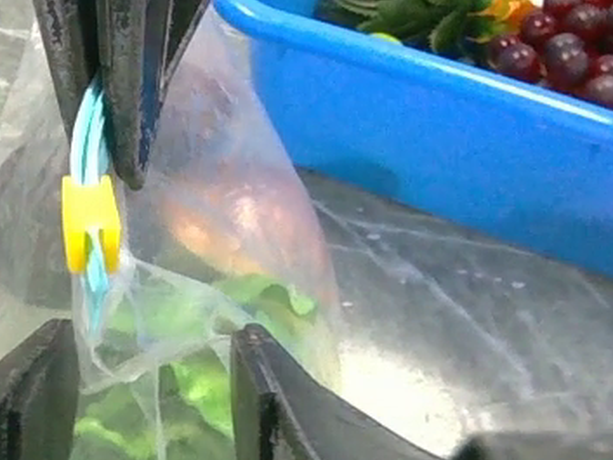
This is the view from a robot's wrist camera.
Q: Compute the depth of the surface at <188, 18> in camera coordinates. Use millimeters. No need to be exact. Digits only.
A: 173
Q: For this image, determine the depth of the surface at <40, 181>. Use millimeters. No need to be exact. Digits only.
A: 201
Q: Distance of the surface at <105, 13> from the lens (millimeters)? No need to be exact. Digits only.
A: 139
Q: What distance is the surface at <391, 363> from the camera at (millimeters)? No need to be exact. Digits only.
A: 400
Q: Answer this for the image: the surface at <356, 245> closer to the camera than the surface at <16, 377>? Write 1 for yes and 0 for no.
A: 0
Q: How far away does the surface at <612, 415> sit from the point where this was shot (millimeters)? No need to be exact. Digits only.
A: 402
Q: Distance, the surface at <16, 377> to the surface at <356, 245> (millimeters)? No need to be exact. Digits only.
A: 345
